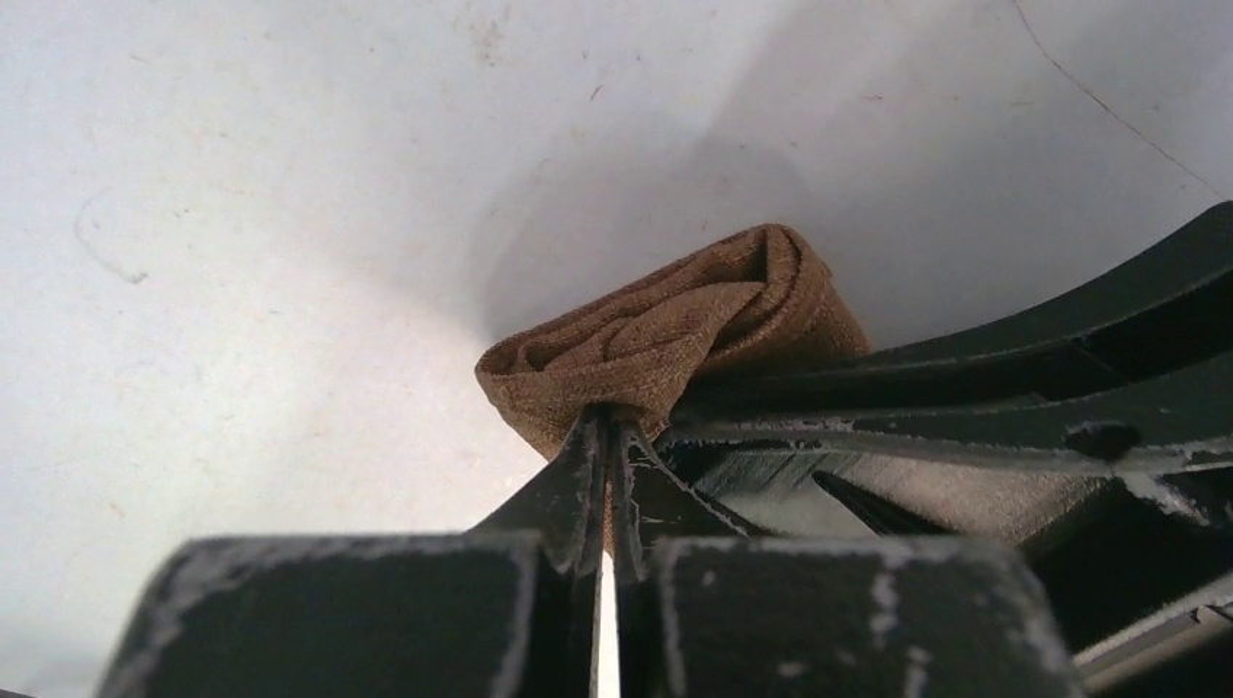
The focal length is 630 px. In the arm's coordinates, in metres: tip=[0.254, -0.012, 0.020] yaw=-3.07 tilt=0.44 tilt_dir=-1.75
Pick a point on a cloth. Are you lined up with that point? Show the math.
Cloth: at (737, 311)
Where the gripper would land: (607, 397)
Error right in the picture ≈ 0.029 m
Error up in the picture ≈ 0.028 m
Picture right, in the arm's axes = (cos(yaw), sin(yaw)) = (cos(-3.07), sin(-3.07)) = (-0.997, -0.072)
Picture up, in the arm's axes = (-sin(yaw), cos(yaw)) = (0.072, -0.997)
Move = error right × picture right + error up × picture up = 0.029 × (-0.997, -0.072) + 0.028 × (0.072, -0.997) = (-0.027, -0.030) m
Goal = tip + move = (0.254, -0.012) + (-0.027, -0.030) = (0.227, -0.042) m
Distance to move = √((-0.027)² + (-0.030)²) = 0.040 m
Lined up (within 0.02 m)? 0.040 ≥ 0.02, so no
